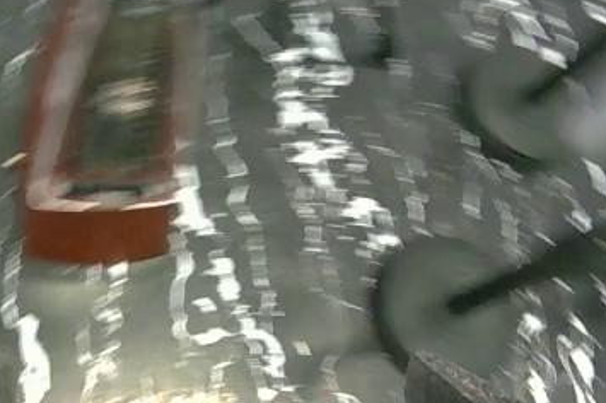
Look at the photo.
Depth-wise, along the approach, the round-base stand at (x=429, y=270) lies in front of the fingers by 22.2 centimetres.
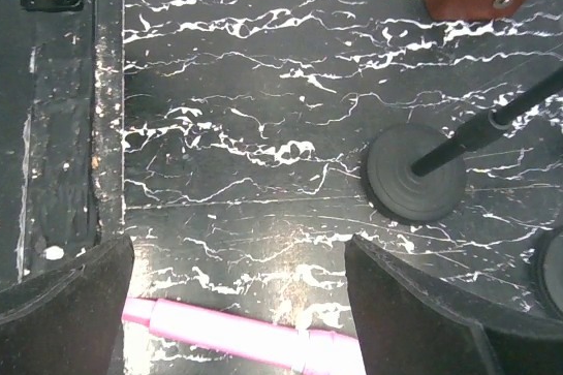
Depth-wise, along the approach, the pink microphone lies in front of the fingers by 3.5 centimetres.
